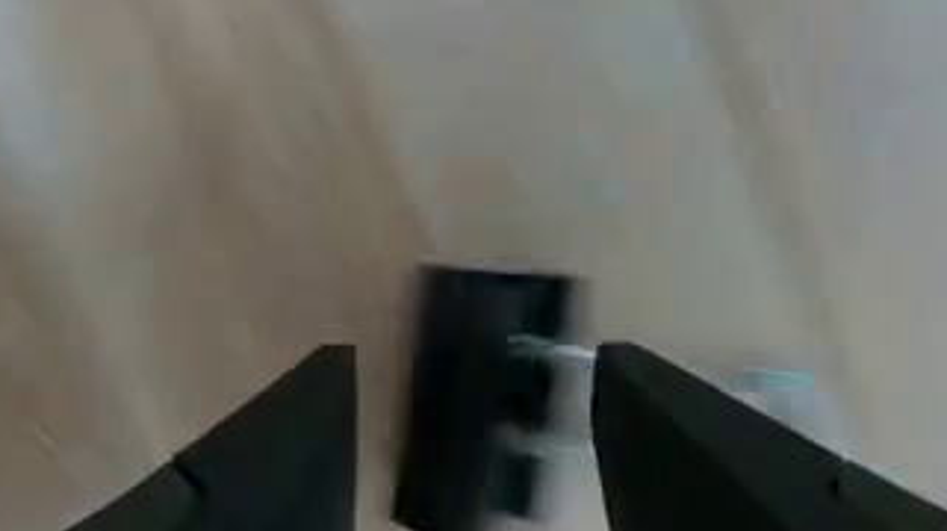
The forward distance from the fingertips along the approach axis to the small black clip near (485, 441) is 0.3 inches.
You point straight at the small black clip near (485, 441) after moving 0.0 inches right and 0.4 inches down.
